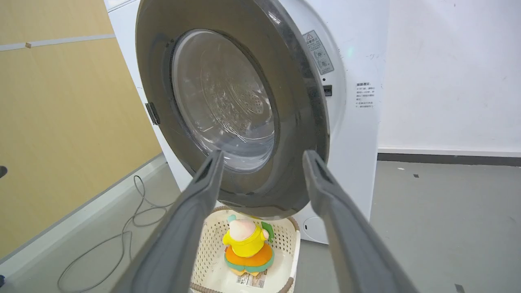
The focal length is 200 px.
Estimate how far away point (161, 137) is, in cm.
61.7
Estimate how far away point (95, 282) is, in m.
0.632
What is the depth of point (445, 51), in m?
0.653
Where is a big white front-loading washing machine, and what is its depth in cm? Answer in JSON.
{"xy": [308, 59], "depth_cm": 22.4}
